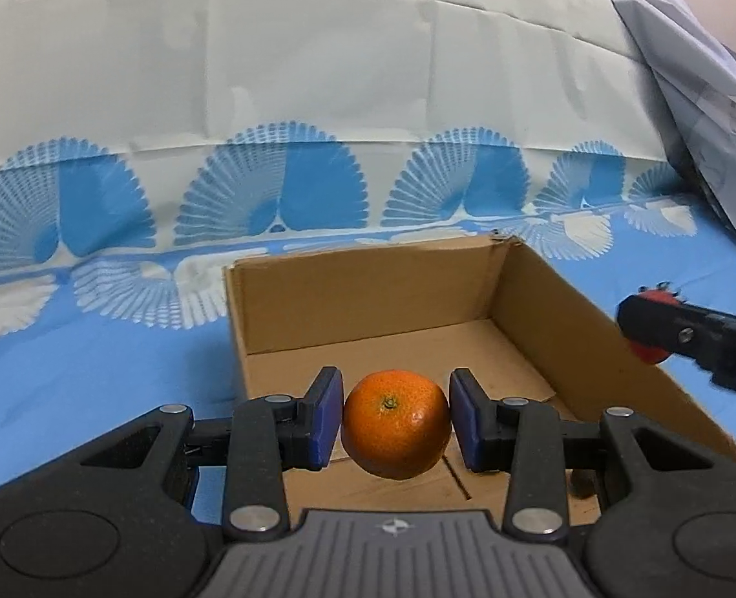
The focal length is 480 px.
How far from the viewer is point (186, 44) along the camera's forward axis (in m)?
0.496

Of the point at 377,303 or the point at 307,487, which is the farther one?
the point at 377,303

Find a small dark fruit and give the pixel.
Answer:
[581,487]

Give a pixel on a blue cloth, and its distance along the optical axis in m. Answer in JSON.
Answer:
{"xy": [77, 368], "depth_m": 0.429}

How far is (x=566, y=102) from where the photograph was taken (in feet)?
2.467

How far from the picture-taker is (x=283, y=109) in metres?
0.578

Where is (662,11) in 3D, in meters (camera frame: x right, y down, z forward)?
(0.635, -0.616, 0.761)

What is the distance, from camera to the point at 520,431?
8.9cm

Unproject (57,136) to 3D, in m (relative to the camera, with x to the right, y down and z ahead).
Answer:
(-0.379, -0.186, 0.468)

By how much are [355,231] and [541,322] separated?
337 mm

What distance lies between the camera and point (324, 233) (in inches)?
26.52

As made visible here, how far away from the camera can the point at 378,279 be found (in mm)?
439

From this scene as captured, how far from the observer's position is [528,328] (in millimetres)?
457

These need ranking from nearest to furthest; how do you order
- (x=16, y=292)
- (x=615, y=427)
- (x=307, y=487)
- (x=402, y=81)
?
(x=615, y=427) → (x=307, y=487) → (x=16, y=292) → (x=402, y=81)

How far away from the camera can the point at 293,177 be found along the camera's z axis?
620mm

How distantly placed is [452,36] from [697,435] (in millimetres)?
615

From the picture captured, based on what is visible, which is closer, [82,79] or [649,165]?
[82,79]

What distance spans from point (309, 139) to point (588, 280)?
0.438 metres

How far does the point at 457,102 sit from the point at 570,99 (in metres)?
0.247
